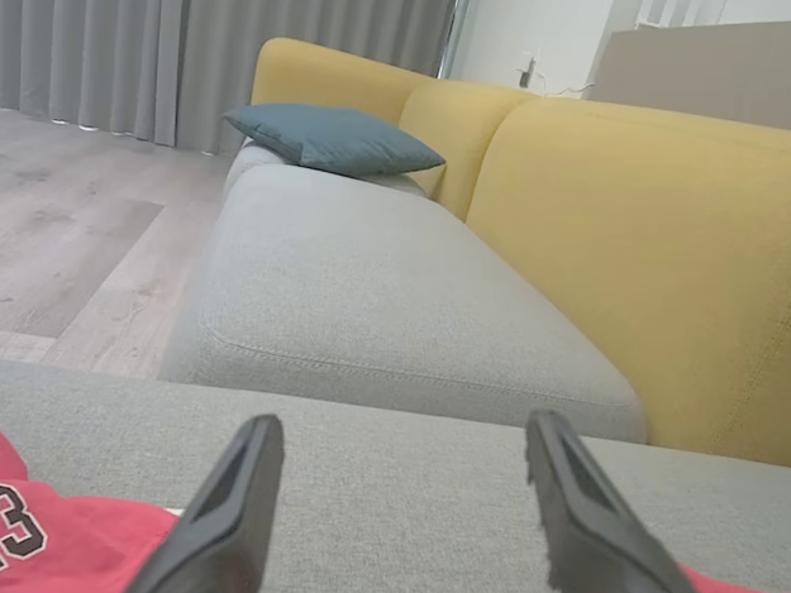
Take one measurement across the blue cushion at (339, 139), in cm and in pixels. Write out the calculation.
True span ≈ 66.0 cm
Endpoints: (224, 115), (443, 162)
Apparent span = √((443 - 224)² + (162 - 115)²) = 224 px
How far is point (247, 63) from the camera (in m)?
3.357
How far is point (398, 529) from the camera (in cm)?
33.9
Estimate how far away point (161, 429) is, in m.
0.384
